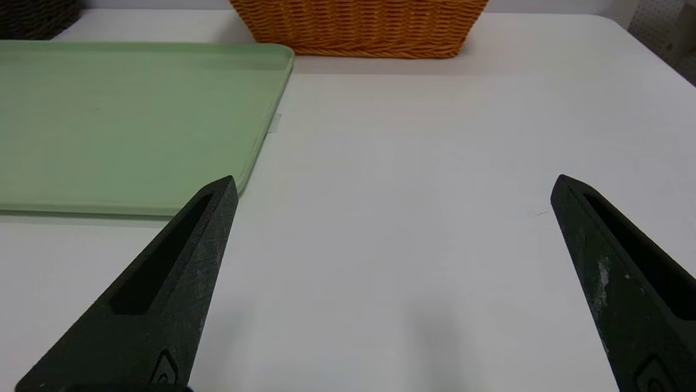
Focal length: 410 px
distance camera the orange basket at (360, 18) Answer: Approx. 0.422m
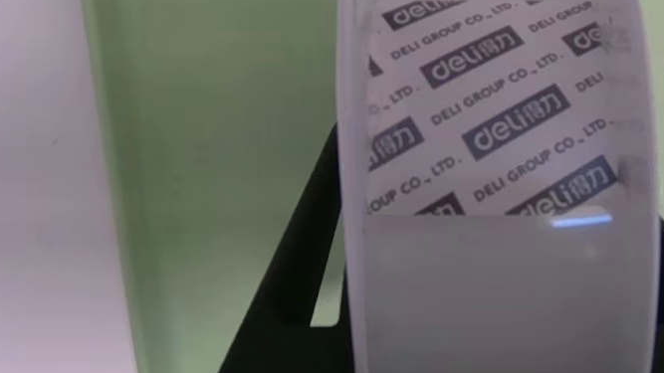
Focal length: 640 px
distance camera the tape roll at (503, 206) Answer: Approx. 0.073m
